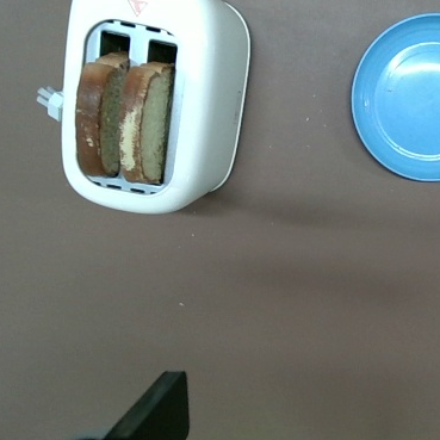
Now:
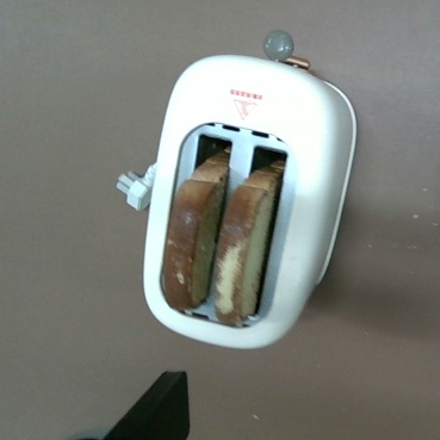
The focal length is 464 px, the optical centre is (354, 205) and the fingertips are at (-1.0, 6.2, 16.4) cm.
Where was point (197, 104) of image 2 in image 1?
[96, 3]
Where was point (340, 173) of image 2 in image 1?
[230, 69]
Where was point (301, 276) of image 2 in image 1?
[197, 148]
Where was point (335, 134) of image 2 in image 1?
[219, 30]
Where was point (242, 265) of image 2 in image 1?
[139, 127]
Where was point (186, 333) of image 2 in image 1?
[101, 201]
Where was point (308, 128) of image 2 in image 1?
[192, 23]
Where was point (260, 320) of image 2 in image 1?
[165, 187]
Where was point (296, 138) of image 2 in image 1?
[183, 32]
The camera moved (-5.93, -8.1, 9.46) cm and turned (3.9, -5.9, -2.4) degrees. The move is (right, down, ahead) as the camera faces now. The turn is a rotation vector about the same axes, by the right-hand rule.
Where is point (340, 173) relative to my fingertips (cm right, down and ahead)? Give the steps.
Same point in image 1: (230, 69)
Lens distortion: small
With the camera's turn undone = (230, 69) rotated by (-3.9, 5.9, 2.4) degrees = (287, 101)
Shift in y = 101 - 173 = -72 px
Pixels from centre = 101 - 205 = -104 px
Depth = (focal length · move down - pixels from centre · move ahead) / shift = (464 · (-8.1) - (-104) · 9.46) / (-72) = (-3758.4 - (-983.84)) / (-72) = -2774.56 / (-72) = 38.5 cm
Right of the camera = (x - centre x) · depth / focal length = (340 - 354) · 38.5 / 464 = -1.2 cm
Down from the camera = (y - centre y) · depth / focal length = (173 - 205) · 38.5 / 464 = -2.7 cm
Offset = (right, down, depth) - fingertips = (-1.2, -2.7, 38.5) - (-1.0, 6.2, 16.4) = (-0.2, -8.9, 22.1) cm
Between the fingers? no
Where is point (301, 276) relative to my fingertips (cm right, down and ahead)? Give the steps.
Same point in image 1: (197, 148)
Lens distortion: small
With the camera's turn undone = (197, 148) rotated by (-3.9, 5.9, 2.4) degrees = (251, 176)
Shift in y = 176 - 276 = -100 px
Pixels from centre = 176 - 205 = -29 px
Depth = (focal length · move down - pixels from centre · move ahead) / shift = (464 · (-8.1) - (-29) · 9.46) / (-100) = (-3758.4 - (-274.34)) / (-100) = -3484.06 / (-100) = 34.8 cm
Right of the camera = (x - centre x) · depth / focal length = (301 - 354) · 34.8 / 464 = -4.0 cm
Down from the camera = (y - centre y) · depth / focal length = (276 - 205) · 34.8 / 464 = 5.3 cm
Offset = (right, down, depth) - fingertips = (-4.0, 5.3, 34.8) - (-1.0, 6.2, 16.4) = (-3.0, -0.9, 18.4) cm
Between the fingers? no
